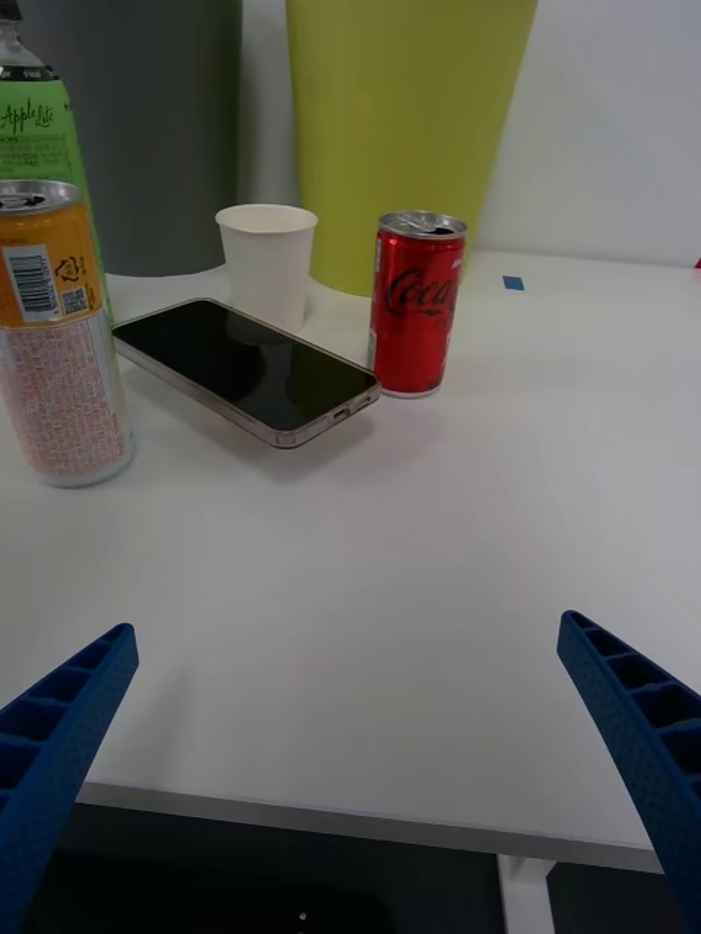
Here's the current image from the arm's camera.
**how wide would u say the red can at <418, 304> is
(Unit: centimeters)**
The physical width of the red can at <418, 304> comes out to 4.9 centimeters.

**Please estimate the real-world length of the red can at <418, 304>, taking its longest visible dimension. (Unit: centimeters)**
In real life, the red can at <418, 304> is about 11.1 centimeters long.

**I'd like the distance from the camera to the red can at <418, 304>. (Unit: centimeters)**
From the lens, the red can at <418, 304> is about 33.3 centimeters away.

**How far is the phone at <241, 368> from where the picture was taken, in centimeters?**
The phone at <241, 368> appears at a camera distance of 31.8 centimeters.

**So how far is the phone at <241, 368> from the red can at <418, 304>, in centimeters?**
Taking depth into account, the phone at <241, 368> and the red can at <418, 304> are 10.9 centimeters apart.

